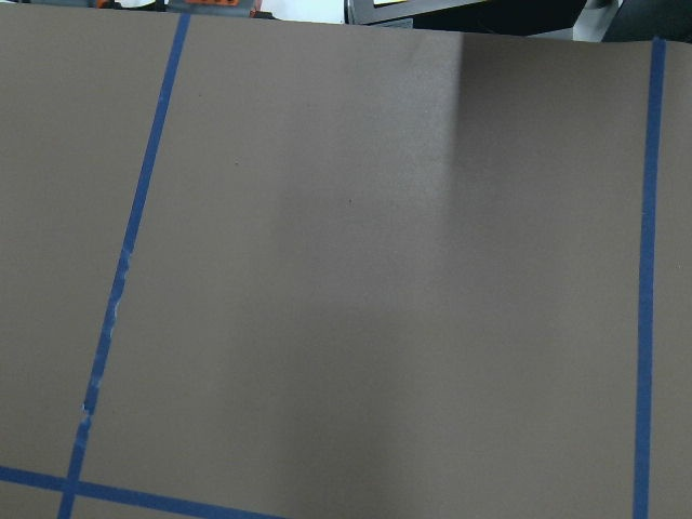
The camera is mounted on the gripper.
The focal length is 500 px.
The spot at pixel (588, 397) sits 35.5 cm from the camera.
The spot at pixel (604, 92) sits 40.3 cm from the camera.
The spot at pixel (125, 337) sits 39.1 cm from the camera.
The spot at pixel (502, 316) sits 37.2 cm from the camera.
